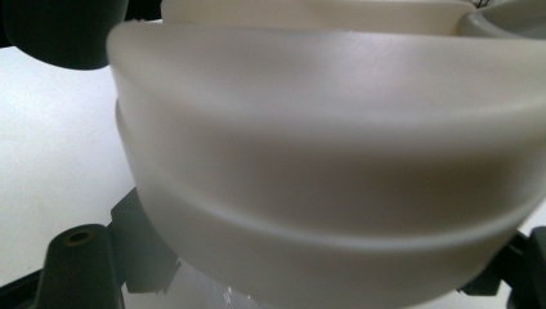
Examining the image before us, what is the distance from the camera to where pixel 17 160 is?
7.17 inches

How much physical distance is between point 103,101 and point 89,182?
4.06 inches

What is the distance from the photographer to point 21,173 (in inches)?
6.84

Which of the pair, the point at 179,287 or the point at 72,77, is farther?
the point at 72,77

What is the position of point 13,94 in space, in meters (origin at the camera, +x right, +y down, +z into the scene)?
(-0.227, -0.052, 0.244)

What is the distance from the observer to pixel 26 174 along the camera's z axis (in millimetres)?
173

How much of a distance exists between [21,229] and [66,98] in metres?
0.143

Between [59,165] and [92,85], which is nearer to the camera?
[59,165]

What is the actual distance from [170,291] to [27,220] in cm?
9.2

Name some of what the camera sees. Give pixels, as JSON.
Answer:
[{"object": "translucent white plastic container", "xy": [335, 160]}]

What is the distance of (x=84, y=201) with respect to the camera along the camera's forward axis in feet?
0.524

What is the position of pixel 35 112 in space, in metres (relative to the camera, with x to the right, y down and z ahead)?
(-0.192, -0.034, 0.225)

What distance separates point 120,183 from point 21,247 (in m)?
0.054

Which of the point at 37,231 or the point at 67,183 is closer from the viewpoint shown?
the point at 37,231

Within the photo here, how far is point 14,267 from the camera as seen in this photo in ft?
0.423

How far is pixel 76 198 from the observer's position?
0.527ft

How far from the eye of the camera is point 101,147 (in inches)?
7.73

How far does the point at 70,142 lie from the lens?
0.199m
